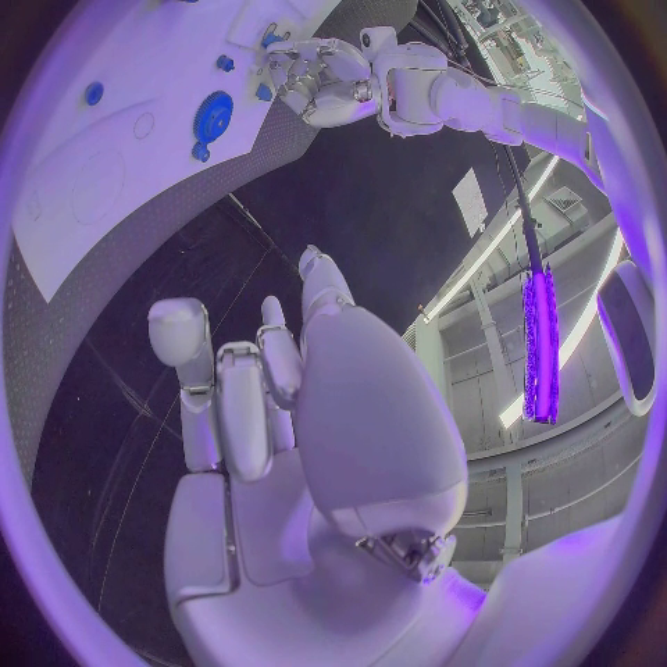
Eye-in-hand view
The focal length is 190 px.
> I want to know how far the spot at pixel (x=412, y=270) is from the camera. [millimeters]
I'd say 1056 millimeters.
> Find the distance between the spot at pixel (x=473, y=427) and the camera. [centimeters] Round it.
209 centimeters from the camera.
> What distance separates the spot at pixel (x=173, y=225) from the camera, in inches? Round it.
About 9 inches.
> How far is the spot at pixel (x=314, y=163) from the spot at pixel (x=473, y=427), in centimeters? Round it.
Estimated: 309 centimeters.
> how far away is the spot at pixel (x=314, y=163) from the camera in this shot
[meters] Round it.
Roughly 0.81 meters.
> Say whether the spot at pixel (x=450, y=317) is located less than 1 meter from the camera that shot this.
No
